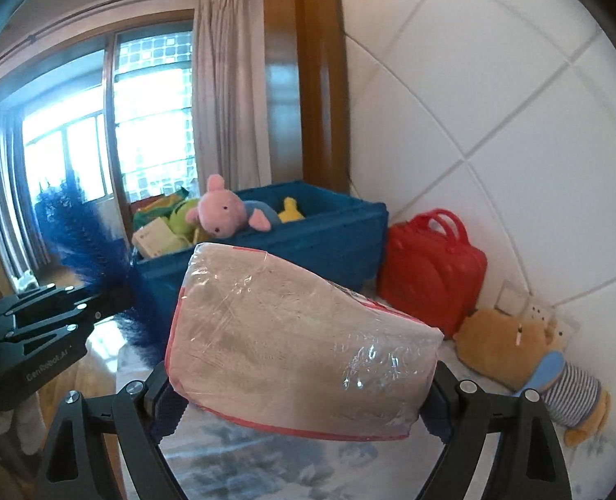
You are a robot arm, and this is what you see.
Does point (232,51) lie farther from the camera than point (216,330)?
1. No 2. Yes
2
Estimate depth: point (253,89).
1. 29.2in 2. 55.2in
2
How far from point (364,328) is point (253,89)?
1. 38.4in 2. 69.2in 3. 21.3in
2
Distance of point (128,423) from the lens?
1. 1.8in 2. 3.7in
1
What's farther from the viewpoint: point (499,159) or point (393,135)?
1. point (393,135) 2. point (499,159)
1
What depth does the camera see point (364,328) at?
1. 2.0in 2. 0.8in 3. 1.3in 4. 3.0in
4
